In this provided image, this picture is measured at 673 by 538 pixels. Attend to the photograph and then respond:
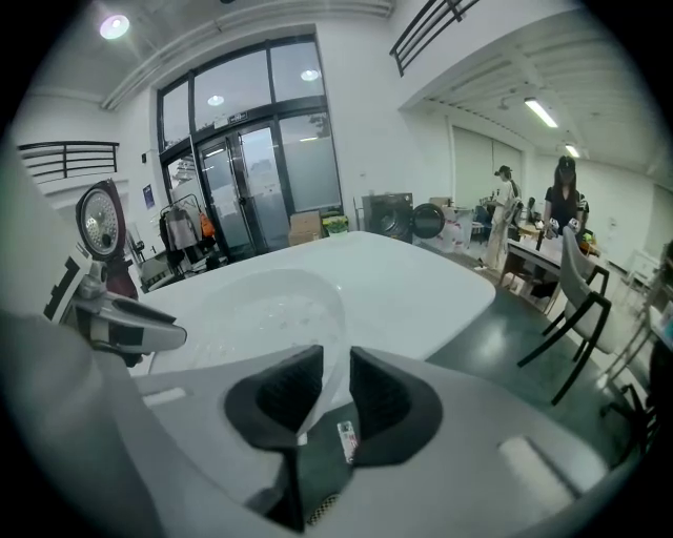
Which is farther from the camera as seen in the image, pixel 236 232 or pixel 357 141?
pixel 236 232

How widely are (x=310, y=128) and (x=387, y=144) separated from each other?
1.340 m

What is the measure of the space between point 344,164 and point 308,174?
67.5cm

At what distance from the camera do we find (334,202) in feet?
9.343

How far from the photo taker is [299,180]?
8.425ft

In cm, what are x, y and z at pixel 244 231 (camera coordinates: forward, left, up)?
(280.1, 184.6, 73.9)

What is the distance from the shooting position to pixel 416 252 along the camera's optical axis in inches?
16.42

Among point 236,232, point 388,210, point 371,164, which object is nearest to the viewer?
point 388,210

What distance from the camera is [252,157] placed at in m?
2.239

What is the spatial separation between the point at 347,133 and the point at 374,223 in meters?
1.596

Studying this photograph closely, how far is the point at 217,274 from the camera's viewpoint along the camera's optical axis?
1.699 feet

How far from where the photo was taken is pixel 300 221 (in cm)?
247.2

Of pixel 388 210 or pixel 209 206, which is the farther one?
pixel 209 206

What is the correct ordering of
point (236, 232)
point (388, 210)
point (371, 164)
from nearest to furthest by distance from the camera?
point (388, 210)
point (371, 164)
point (236, 232)

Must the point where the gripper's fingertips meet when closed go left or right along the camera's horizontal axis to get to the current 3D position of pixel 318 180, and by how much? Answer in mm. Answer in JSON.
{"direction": "left", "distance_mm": 364}

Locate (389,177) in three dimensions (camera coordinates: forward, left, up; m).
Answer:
(2.450, -0.878, 1.598)

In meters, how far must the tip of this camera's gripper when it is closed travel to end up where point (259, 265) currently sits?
0.498

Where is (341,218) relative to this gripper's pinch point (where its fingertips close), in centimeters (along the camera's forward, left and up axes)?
(243.7, -4.8, 90.0)

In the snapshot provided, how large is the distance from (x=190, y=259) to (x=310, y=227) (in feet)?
9.636

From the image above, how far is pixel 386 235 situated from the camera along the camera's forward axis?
207.0 centimetres

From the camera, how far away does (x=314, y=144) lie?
2.325m

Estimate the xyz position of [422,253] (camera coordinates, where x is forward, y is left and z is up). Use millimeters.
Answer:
(405, -228, 43)

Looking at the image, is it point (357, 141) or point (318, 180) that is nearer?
point (357, 141)

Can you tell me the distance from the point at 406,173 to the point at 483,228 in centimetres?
228.8

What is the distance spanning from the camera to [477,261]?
1.919 meters

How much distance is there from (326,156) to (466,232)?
2908 mm
